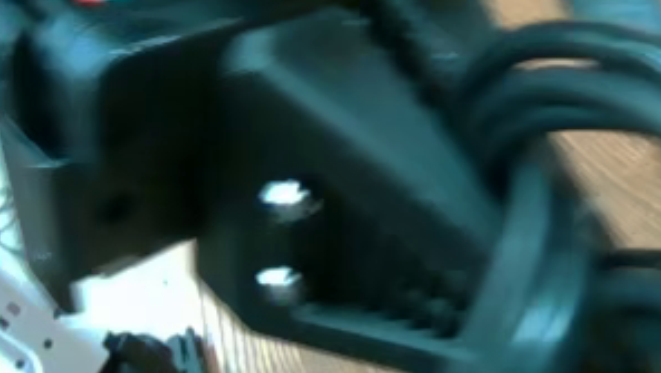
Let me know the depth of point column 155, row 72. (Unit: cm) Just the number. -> 10.4
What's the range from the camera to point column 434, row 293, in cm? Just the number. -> 11.9
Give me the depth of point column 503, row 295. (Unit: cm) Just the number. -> 10.0
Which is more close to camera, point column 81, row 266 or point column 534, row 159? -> point column 534, row 159
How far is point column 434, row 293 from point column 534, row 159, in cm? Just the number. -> 2.8
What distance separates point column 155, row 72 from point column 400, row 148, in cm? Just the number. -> 3.6
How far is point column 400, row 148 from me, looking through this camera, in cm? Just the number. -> 10.5
